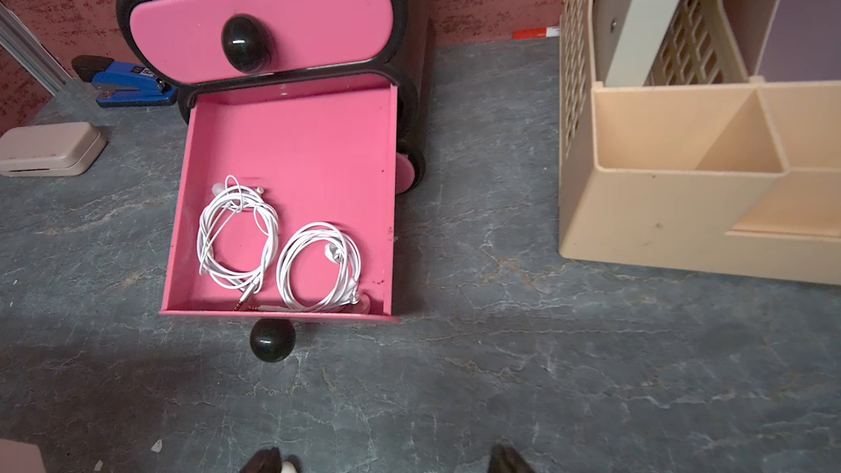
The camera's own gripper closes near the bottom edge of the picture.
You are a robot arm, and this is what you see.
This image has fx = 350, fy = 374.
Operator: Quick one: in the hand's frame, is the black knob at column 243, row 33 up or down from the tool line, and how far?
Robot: Shift 11.4 centimetres up.
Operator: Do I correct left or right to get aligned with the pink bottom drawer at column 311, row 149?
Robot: Pretty sure it's left.
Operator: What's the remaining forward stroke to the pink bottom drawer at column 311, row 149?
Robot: About 22.8 centimetres.
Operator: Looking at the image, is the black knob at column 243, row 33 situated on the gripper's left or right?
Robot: Easy: left.
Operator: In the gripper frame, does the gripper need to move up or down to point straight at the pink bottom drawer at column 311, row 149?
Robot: Shift up.
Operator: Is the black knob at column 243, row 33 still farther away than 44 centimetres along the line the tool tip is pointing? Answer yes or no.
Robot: no
